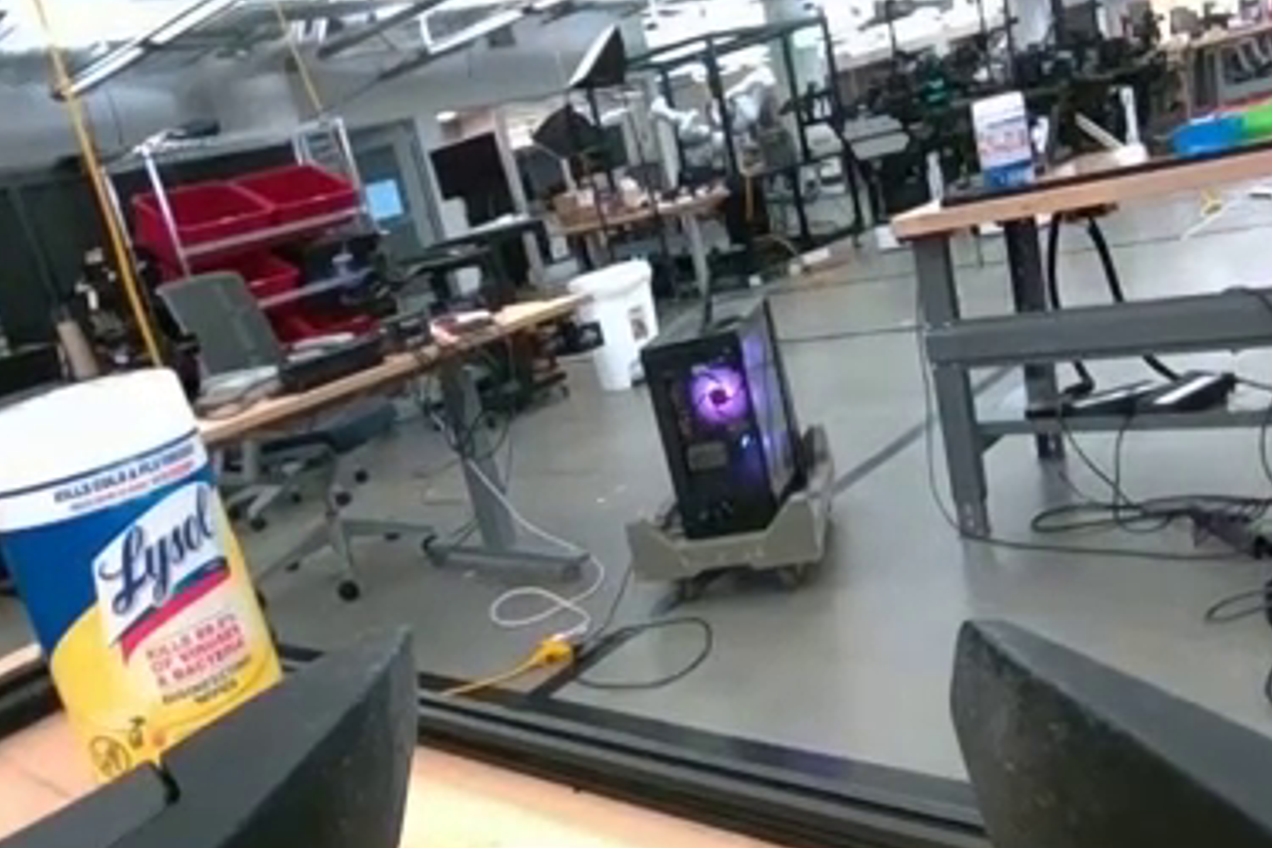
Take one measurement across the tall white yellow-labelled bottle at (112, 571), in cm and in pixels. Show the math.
Actual size ≈ 9.8 cm
Edge pixels: (24, 604), (228, 528)
Apparent size = √((228 − 24)² + (604 − 528)²) = 218 px
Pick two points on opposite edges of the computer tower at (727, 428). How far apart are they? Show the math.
Actual size ≈ 48.6 cm
Edge pixels: (705, 329), (751, 530)
Apparent size = √((751 − 705)² + (530 − 329)²) = 206 px
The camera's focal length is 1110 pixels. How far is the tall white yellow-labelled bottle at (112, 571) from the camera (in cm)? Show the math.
Distance = focal length × actual size / apparent size = 1110 × 9.8 / 218 = 49.9 cm
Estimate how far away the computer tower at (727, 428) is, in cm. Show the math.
Distance = focal length × actual size / apparent size = 1110 × 48.6 / 206 = 261.9 cm
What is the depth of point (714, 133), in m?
4.815
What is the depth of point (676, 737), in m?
0.482
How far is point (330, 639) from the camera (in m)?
3.036
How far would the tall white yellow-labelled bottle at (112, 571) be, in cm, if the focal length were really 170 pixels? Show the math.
Distance = focal length × actual size / apparent size = 170 × 9.8 / 218 = 7.6 cm
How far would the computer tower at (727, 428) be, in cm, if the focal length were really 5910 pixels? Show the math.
Distance = focal length × actual size / apparent size = 5910 × 48.6 / 206 = 1394.3 cm
